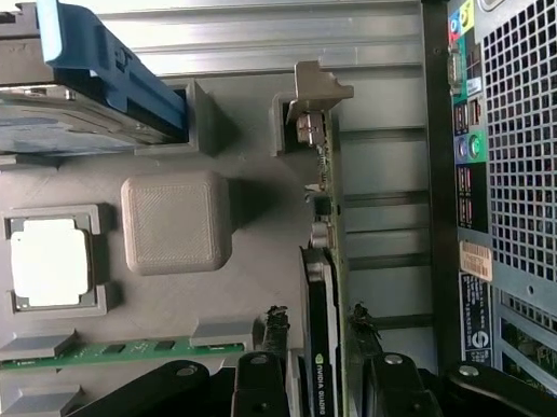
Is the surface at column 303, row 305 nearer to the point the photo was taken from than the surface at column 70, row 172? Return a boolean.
true
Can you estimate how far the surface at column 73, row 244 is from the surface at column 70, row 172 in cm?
approx. 4.4cm
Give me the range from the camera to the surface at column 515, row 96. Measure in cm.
approx. 17.7cm
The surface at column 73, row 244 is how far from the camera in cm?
approx. 24.7cm
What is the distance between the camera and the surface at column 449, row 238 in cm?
approx. 24.6cm
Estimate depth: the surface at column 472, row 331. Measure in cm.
approx. 24.9cm
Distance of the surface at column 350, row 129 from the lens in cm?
approx. 26.1cm
